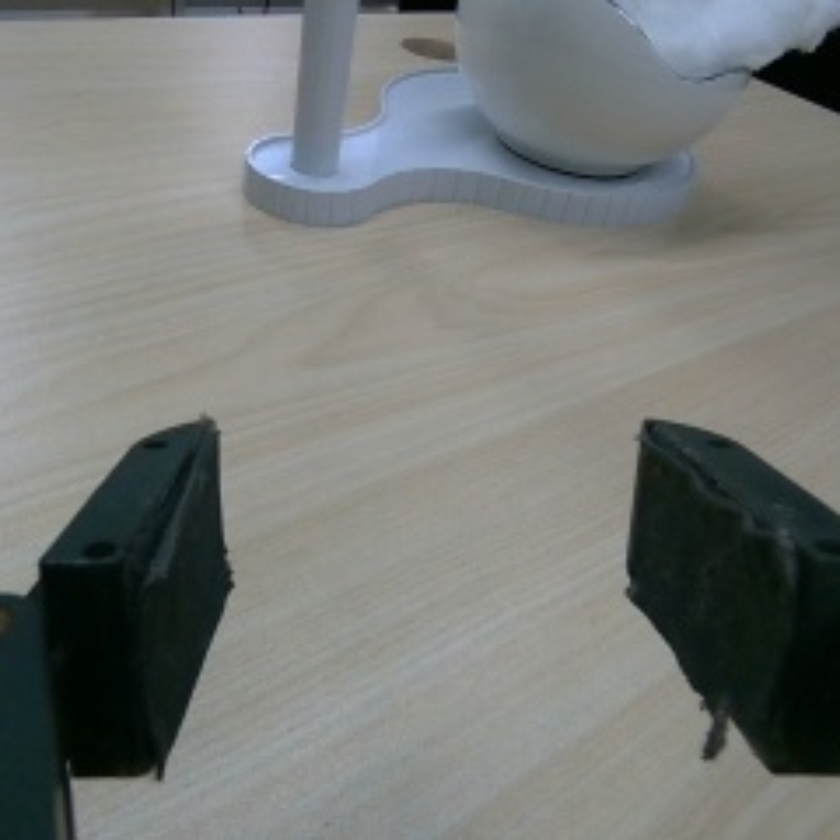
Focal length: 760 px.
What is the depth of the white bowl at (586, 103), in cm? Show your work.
Real size ≈ 11.5 cm
Edge pixels: (470, 87), (743, 87)
Apparent size = 743 - 470 = 273 px
Distance from the camera = focal length × real size / apparent size = 760 × 11.5 / 273 = 32.0 cm
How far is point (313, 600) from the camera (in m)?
0.18
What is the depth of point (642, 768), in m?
0.16
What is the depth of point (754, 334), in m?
0.30
